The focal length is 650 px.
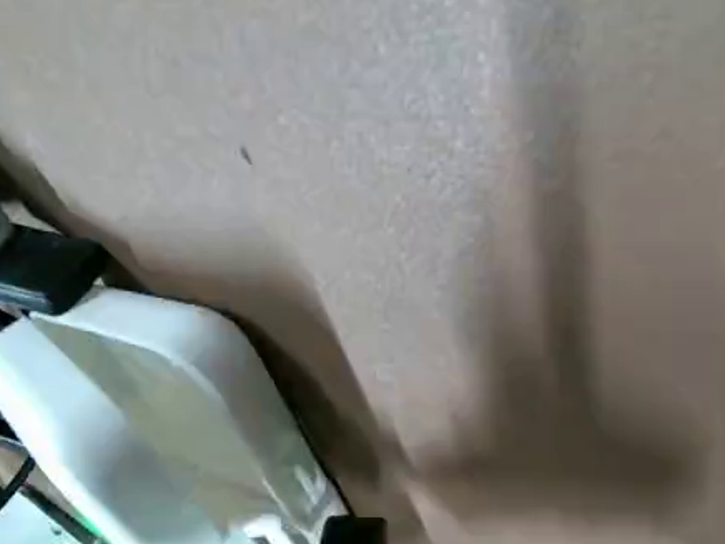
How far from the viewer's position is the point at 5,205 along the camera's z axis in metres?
0.194

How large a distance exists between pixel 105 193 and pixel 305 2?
8.6 cm

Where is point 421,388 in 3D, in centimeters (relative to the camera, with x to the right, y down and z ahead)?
(1.2, 2.3, 12.5)

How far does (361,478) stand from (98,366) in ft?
0.239

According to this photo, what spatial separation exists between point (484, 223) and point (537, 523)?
0.077 meters

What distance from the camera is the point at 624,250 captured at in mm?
78

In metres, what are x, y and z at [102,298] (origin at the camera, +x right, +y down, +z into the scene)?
(-0.065, 0.007, 0.164)

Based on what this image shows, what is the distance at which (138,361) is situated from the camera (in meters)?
0.152

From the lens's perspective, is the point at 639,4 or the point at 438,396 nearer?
the point at 639,4

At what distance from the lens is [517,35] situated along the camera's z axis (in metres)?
0.070

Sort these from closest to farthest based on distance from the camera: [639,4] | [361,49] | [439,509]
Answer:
[639,4], [361,49], [439,509]

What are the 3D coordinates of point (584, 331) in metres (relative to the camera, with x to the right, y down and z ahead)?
(0.032, 0.009, 0.090)

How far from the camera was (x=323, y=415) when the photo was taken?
6.27 inches

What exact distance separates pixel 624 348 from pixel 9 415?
140mm

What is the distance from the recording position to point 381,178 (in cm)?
9.6

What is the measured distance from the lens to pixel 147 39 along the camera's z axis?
107 millimetres

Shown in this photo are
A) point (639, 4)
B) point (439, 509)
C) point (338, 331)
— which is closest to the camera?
point (639, 4)

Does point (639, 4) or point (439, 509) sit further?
point (439, 509)

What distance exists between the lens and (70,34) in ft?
0.390

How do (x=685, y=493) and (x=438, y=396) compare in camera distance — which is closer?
(x=685, y=493)

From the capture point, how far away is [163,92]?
11.4 cm
